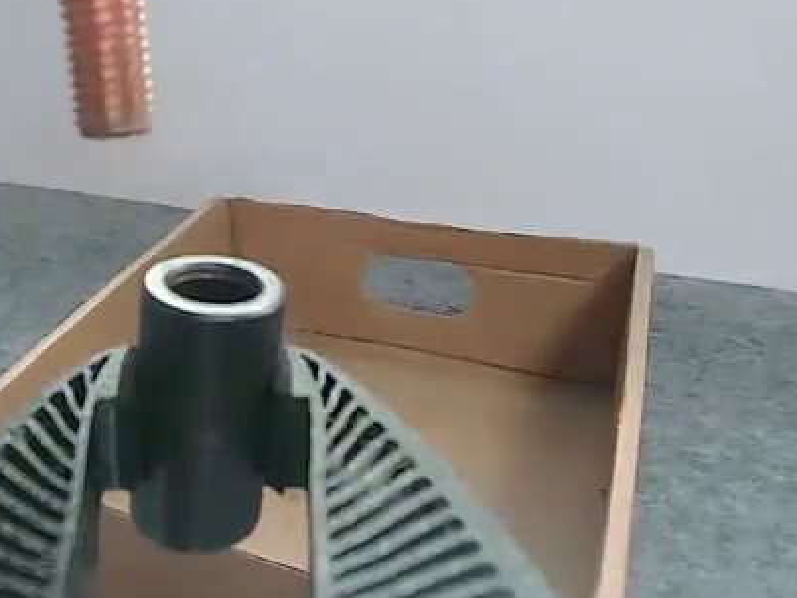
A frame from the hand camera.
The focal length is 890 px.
Input: Grasp planning: width of the sleeve?
Output: 21 mm
Input: How long do you think the sleeve is?
Output: 39 mm
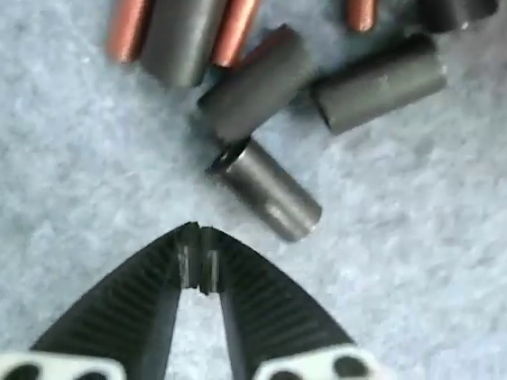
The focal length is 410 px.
Input: Grasp planning: width of the grey sleeve?
Output: 15 mm
Input: How long do you think the grey sleeve is?
Output: 36 mm
